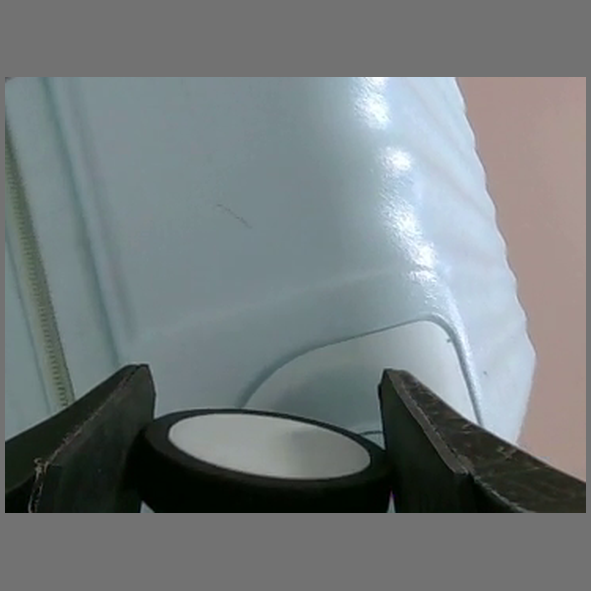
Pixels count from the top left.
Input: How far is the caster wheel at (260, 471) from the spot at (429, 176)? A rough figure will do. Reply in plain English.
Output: Estimated: 139 mm.
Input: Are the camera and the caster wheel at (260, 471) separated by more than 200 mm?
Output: no
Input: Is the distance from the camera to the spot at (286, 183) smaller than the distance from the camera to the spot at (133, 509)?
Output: no
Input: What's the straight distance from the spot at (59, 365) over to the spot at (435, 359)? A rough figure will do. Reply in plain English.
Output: Estimated: 126 mm.
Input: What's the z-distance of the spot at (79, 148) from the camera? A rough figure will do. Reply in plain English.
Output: About 210 mm from the camera.
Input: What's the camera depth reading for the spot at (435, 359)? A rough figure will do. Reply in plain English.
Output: Around 174 mm.
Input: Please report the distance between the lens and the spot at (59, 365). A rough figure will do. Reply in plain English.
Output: I'd say 210 mm.
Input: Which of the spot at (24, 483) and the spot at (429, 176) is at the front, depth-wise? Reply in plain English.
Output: It's the spot at (24, 483).
